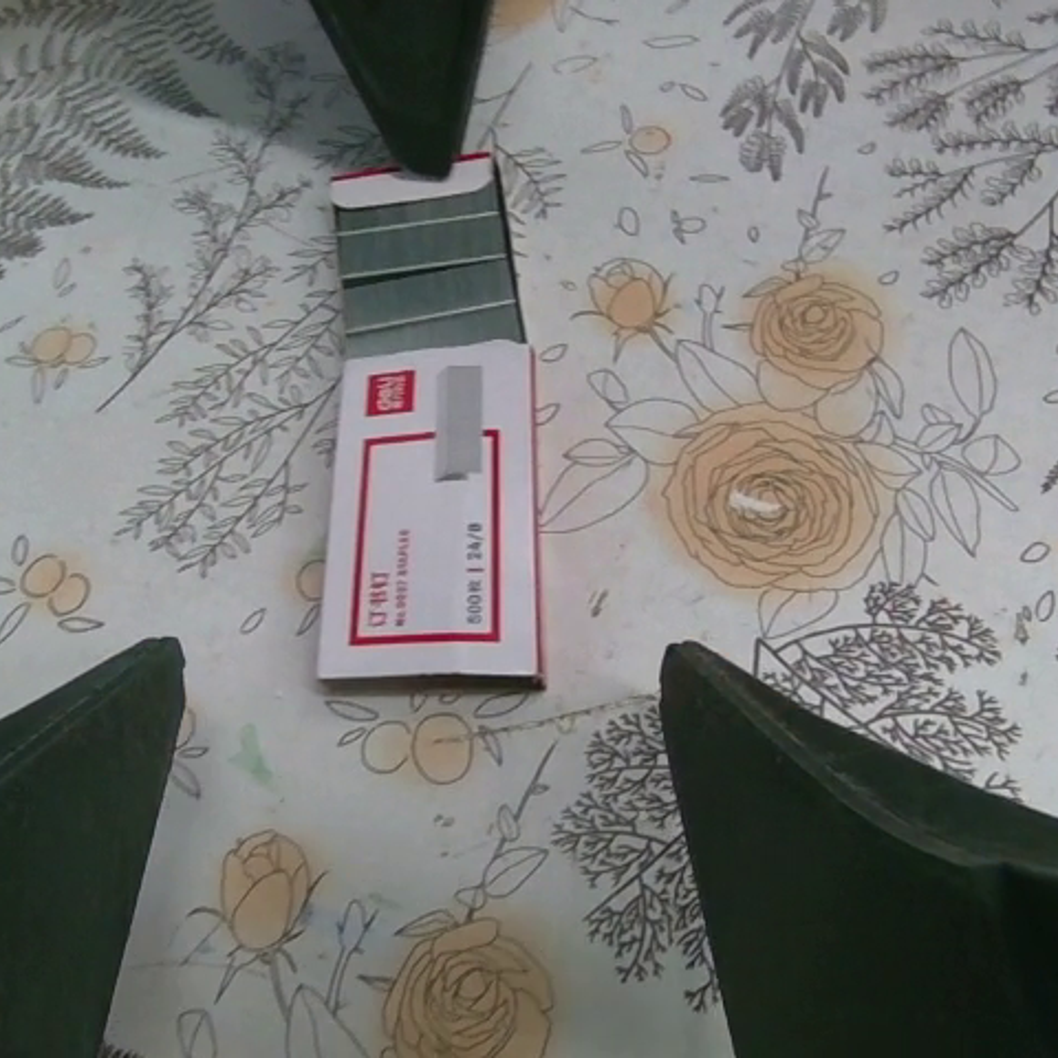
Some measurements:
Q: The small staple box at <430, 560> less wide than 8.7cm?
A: Yes
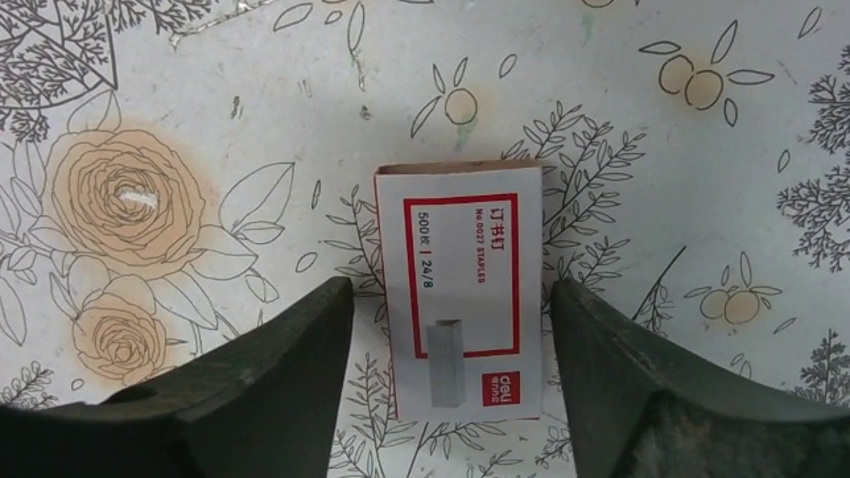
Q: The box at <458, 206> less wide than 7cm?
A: Yes
